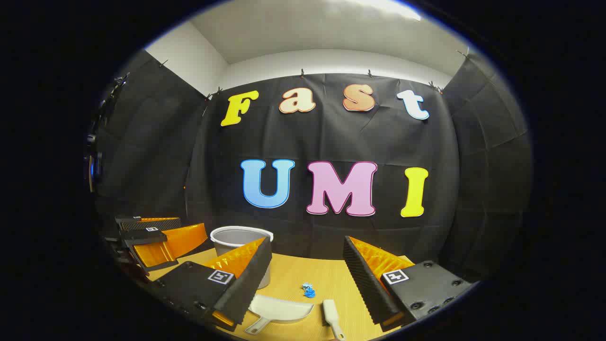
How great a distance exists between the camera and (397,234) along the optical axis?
660 mm

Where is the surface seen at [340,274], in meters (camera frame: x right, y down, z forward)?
(0.166, 0.516, 0.529)

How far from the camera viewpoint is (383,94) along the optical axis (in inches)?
31.34

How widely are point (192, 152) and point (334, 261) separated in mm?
1368

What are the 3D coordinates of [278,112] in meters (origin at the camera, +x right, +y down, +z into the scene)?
(-0.169, -0.470, 0.924)

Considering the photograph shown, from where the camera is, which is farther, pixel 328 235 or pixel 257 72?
pixel 257 72

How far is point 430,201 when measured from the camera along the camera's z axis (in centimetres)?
64.1

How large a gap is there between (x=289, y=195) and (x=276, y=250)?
0.396 meters

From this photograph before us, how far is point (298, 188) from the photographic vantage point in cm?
81.6

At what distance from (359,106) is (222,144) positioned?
98.7cm

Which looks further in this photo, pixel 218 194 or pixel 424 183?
pixel 218 194

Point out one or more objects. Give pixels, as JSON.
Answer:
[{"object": "dustpan", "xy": [279, 310]}, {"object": "grey garbage bin", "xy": [241, 244]}, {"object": "small white broom", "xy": [333, 318]}]

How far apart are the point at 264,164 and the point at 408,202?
0.864 meters

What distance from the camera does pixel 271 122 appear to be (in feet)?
3.006

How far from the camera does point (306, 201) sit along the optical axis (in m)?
0.795

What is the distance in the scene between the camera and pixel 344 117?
2.688ft

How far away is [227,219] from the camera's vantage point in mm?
875
